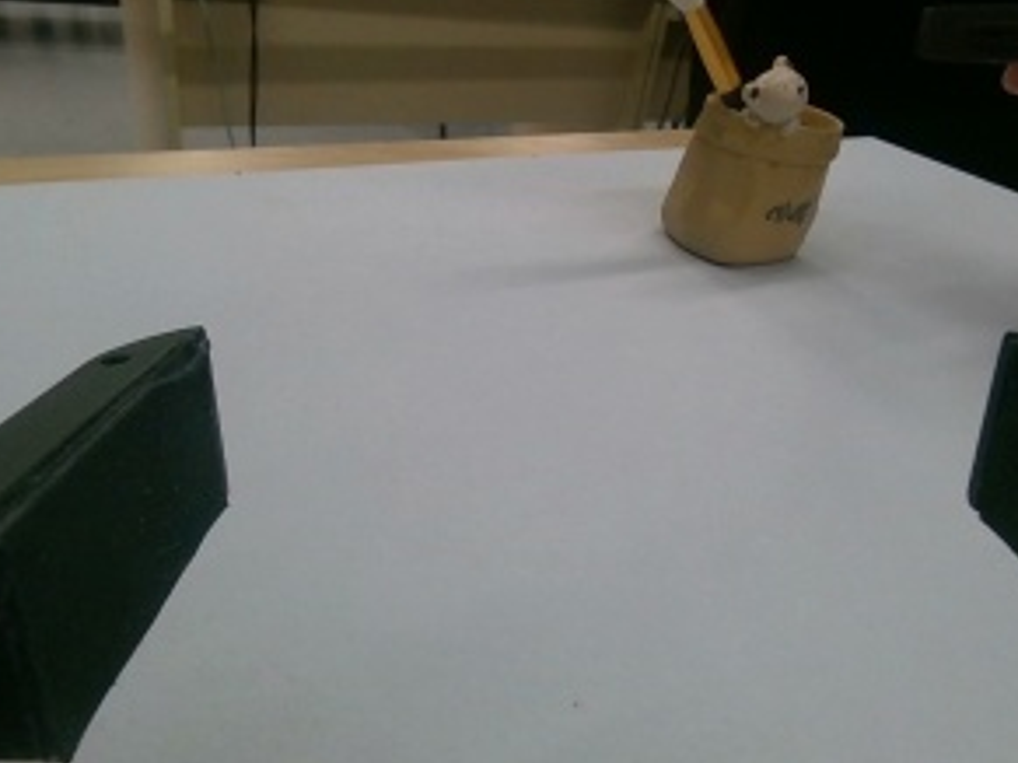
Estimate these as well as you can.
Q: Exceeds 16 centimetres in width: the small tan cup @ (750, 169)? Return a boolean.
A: False
